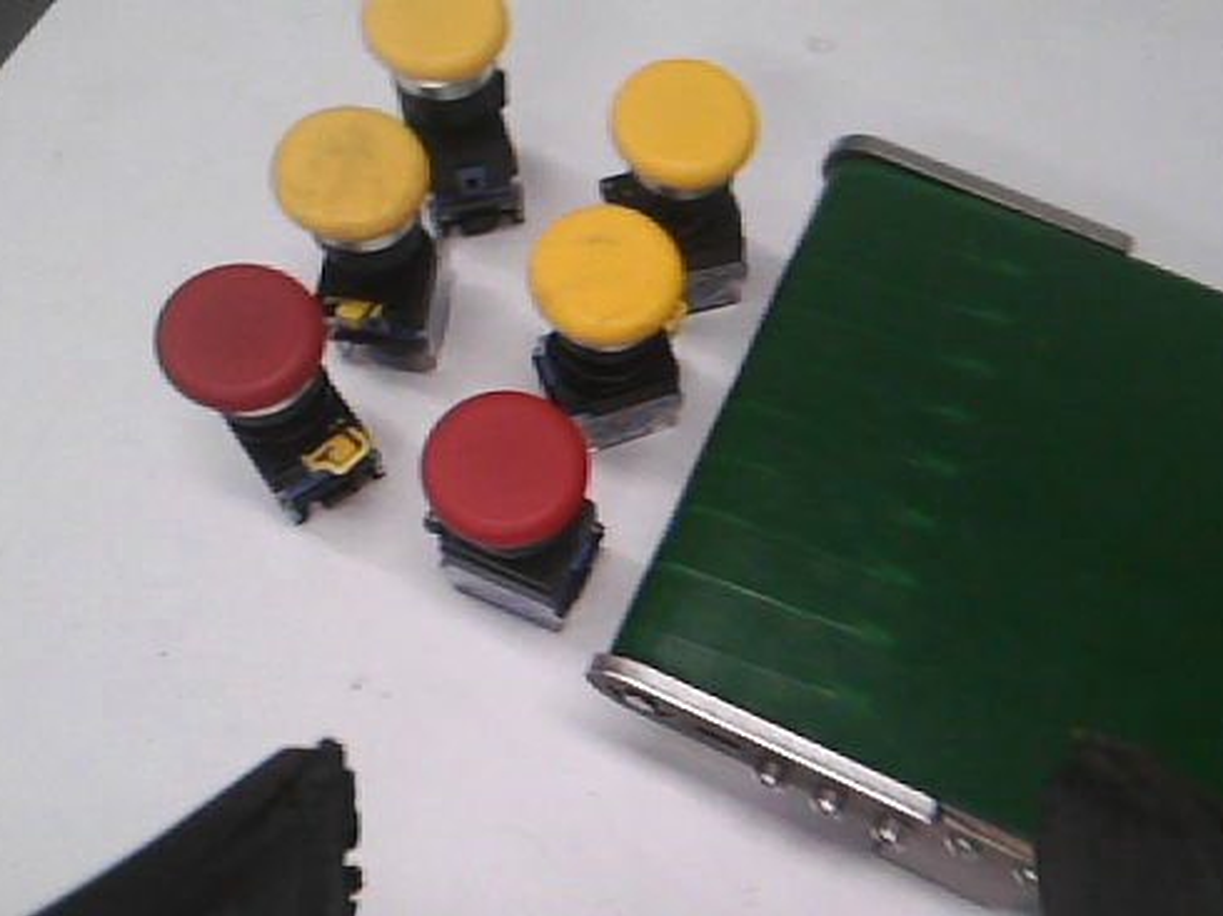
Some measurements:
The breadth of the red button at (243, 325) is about 3.7cm.
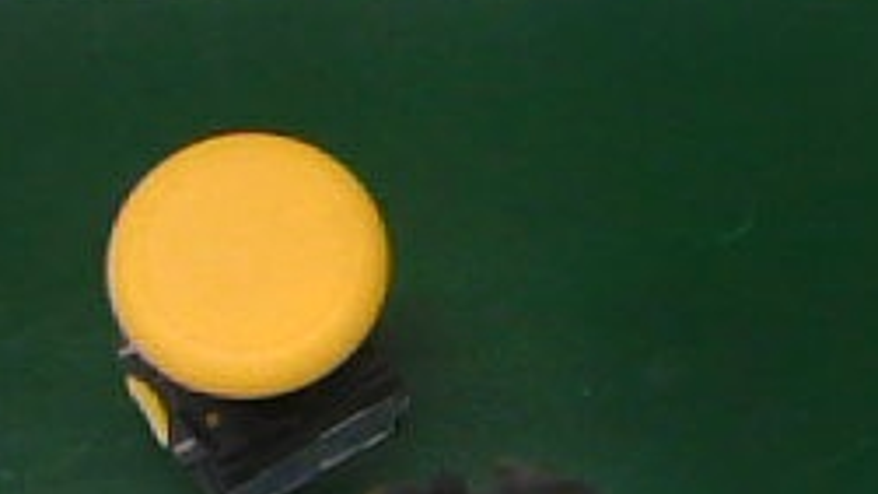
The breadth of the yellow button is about 4.0cm.
